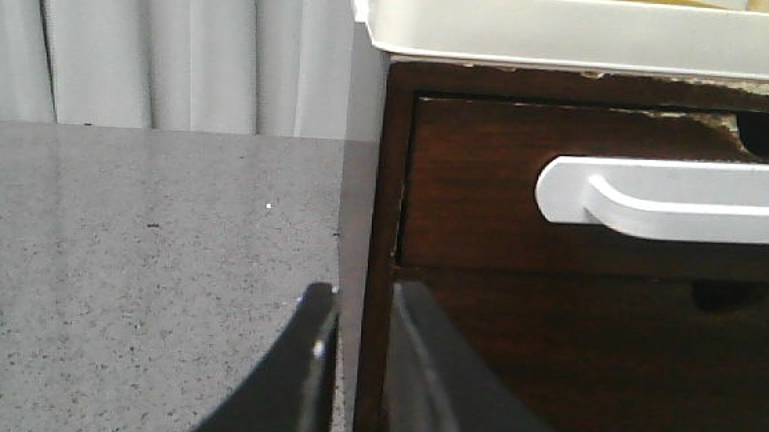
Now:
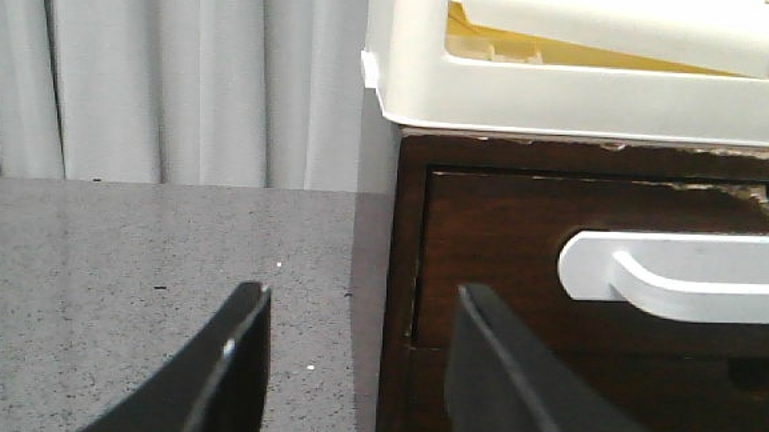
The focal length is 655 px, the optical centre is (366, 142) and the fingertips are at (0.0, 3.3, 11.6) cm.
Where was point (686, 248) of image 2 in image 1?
[658, 173]
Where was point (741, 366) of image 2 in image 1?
[703, 288]
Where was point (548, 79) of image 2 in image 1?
[534, 8]
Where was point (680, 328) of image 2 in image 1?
[649, 248]
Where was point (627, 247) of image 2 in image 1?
[602, 172]
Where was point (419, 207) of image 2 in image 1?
[405, 133]
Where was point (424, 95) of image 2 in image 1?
[412, 22]
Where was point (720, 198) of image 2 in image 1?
[692, 126]
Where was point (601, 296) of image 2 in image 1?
[577, 219]
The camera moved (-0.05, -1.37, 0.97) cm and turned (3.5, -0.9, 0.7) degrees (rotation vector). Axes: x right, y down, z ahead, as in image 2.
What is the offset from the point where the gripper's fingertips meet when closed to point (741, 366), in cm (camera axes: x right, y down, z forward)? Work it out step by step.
In image 1: (703, 288)
Lens distortion: small
With the camera's turn undone = (703, 288) rotated by (-3.5, 0.9, -0.7) degrees = (724, 328)
Shift in y = 328 - 366 = -38 px
Pixels from centre = 328 - 142 = 186 px
Depth = (focal length * move down - pixels from centre * move ahead) / shift = (655 * (-1.37) - 186 * 0.97) / (-38) = (-897.35 - 180.42) / (-38) = -1077.77 / (-38) = 28.4 cm
Right of the camera ≈ 16.1 cm
Down from the camera ≈ 9.6 cm
Offset = (right, down, depth) - fingertips = (16.1, 9.6, 28.4) - (0.0, 3.3, 11.6) = (16.1, 6.3, 16.8) cm
Between the fingers? no
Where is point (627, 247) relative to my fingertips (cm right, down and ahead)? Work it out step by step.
In image 1: (602, 172)
Lens distortion: small
With the camera's turn undone = (602, 172) rotated by (-3.5, 0.9, -0.7) degrees = (615, 210)
Shift in y = 210 - 247 = -37 px
Pixels from centre = 210 - 142 = 68 px
Depth = (focal length * move down - pixels from centre * move ahead) / shift = (655 * (-1.37) - 68 * 0.97) / (-37) = (-897.35 - 65.96) / (-37) = -963.31 / (-37) = 26.0 cm
Right of the camera = (x - centre x) * depth / focal length = (627 - 366) * 26.0 / 655 = 10.4 cm
Down from the camera = (y - centre y) * depth / focal length = (247 - 142) * 26.0 / 655 = 4.2 cm
Offset = (right, down, depth) - fingertips = (10.4, 4.2, 26.0) - (0.0, 3.3, 11.6) = (10.4, 0.9, 14.4) cm
Between the fingers? no
